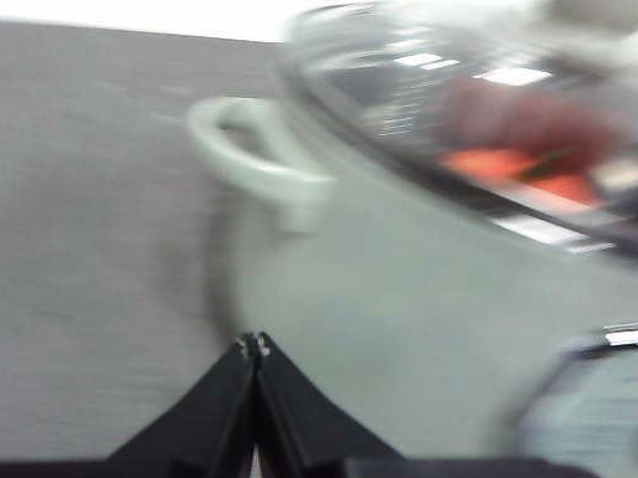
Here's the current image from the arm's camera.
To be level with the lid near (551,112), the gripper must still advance 15.6 centimetres.
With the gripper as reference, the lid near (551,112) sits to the right.
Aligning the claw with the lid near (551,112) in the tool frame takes 14.0 centimetres to the right and 3.4 centimetres up.
